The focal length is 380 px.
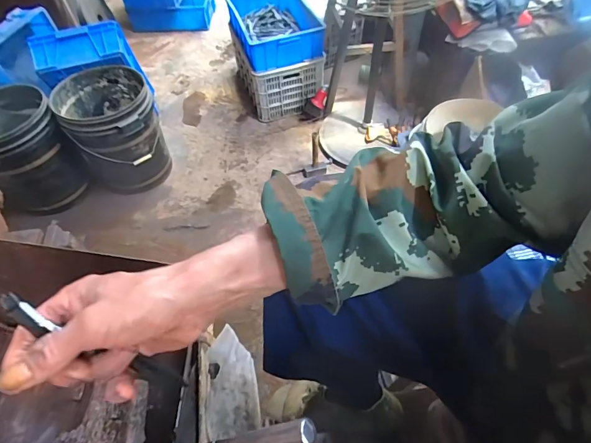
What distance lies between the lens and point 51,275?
0.45m

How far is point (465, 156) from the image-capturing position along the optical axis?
285mm

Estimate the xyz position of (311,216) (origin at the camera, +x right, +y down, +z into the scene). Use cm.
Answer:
(1.2, -0.4, 28.3)

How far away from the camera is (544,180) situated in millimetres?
249

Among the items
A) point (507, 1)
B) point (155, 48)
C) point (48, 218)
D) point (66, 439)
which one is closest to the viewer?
point (66, 439)

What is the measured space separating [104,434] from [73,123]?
53.14 inches

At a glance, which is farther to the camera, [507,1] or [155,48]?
[155,48]

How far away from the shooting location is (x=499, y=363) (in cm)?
34.9

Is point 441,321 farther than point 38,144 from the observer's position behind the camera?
No

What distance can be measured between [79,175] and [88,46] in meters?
0.54

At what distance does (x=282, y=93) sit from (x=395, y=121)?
59.9 centimetres

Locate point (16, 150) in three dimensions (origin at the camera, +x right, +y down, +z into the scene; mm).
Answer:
(-1077, -275, 1452)

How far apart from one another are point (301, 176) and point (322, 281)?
59.36 inches

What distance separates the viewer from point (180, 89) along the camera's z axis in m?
2.31

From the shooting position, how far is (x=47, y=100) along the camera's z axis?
1.55m

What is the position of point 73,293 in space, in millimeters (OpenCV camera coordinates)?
(-160, 52, 271)

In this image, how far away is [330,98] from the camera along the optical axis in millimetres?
2039

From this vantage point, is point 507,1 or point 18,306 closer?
point 18,306

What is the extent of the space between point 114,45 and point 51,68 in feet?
0.86

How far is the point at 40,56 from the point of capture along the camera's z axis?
152.6cm

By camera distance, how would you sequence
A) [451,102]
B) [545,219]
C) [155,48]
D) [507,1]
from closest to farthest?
[545,219] → [451,102] → [507,1] → [155,48]

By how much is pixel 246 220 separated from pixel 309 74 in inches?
33.20

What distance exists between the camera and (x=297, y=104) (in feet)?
6.66
